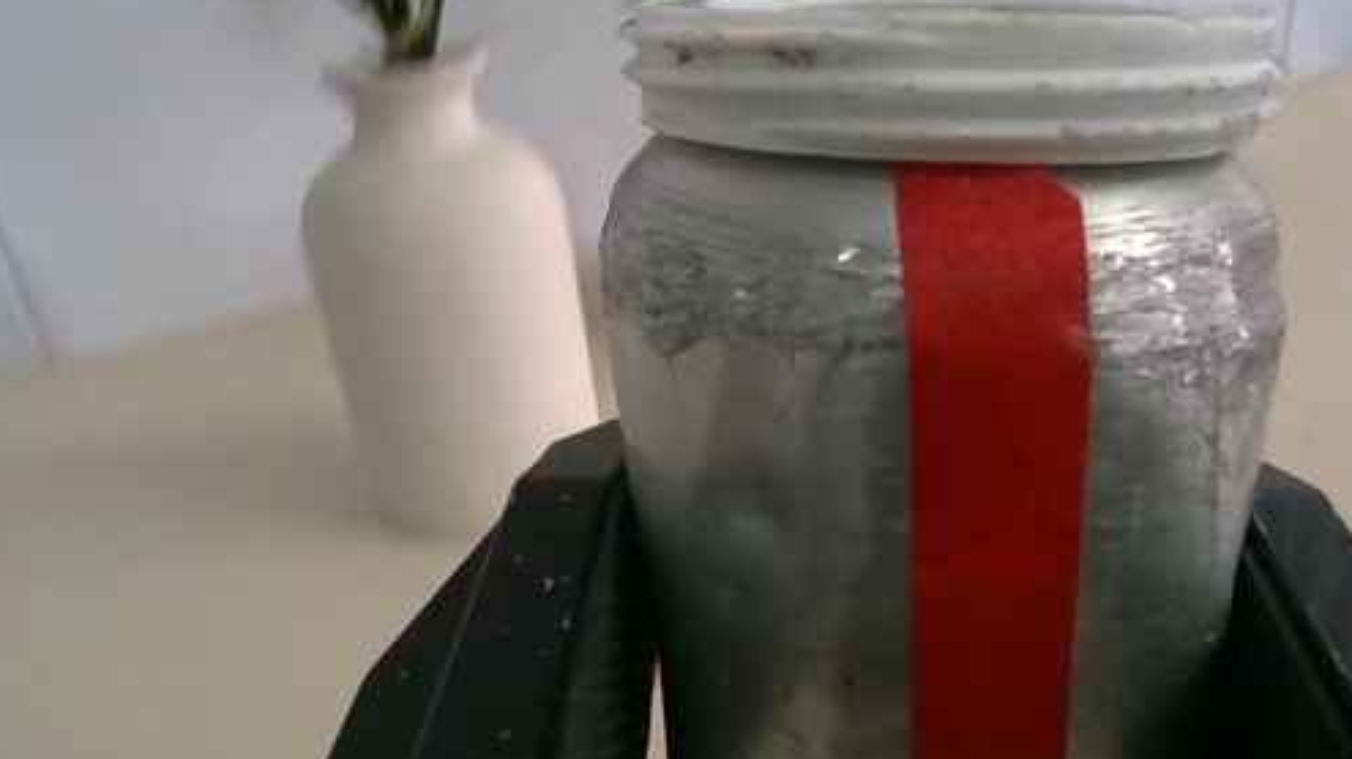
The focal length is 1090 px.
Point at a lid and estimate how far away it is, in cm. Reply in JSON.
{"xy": [820, 72], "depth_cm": 6.0}
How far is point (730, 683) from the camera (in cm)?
7.1
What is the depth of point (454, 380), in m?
0.33
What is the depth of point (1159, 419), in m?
0.06
